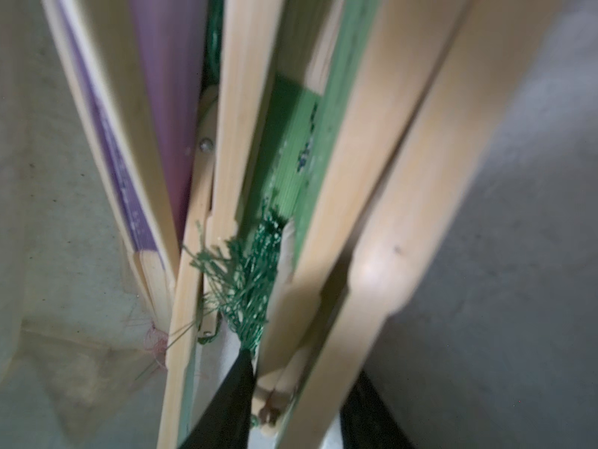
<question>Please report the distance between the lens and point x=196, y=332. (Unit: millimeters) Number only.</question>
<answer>102</answer>
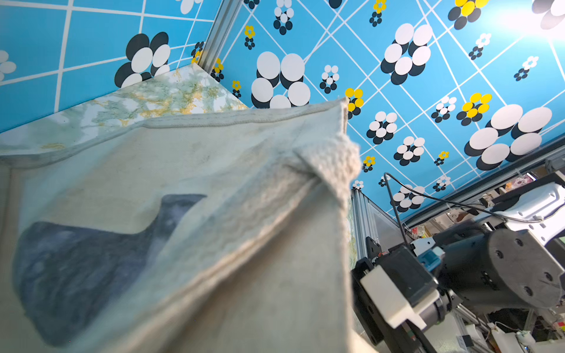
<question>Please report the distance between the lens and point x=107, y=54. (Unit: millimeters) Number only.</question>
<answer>337</answer>
